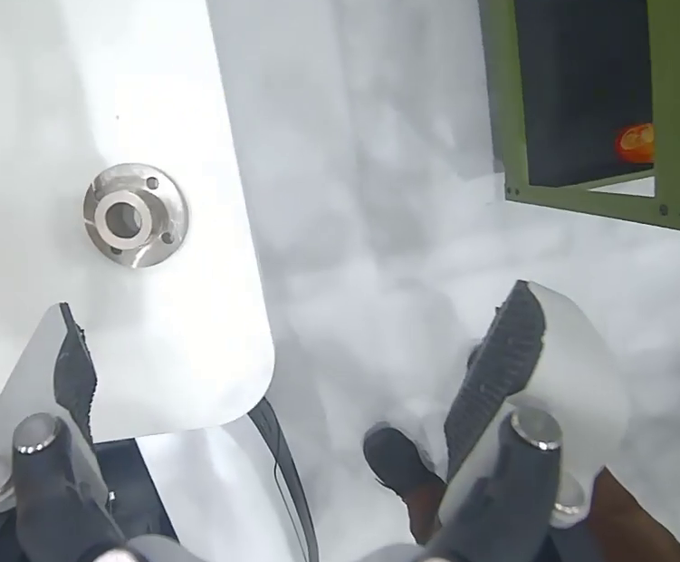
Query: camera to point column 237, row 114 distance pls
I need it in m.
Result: ~0.775 m
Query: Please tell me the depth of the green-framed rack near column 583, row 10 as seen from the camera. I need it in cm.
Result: ~70.6 cm
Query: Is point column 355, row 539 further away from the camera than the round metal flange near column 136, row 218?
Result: yep
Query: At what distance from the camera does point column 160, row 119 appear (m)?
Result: ~0.217 m
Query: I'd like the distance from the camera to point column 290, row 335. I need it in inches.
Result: ~35.2 in
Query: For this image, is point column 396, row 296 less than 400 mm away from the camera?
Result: nope
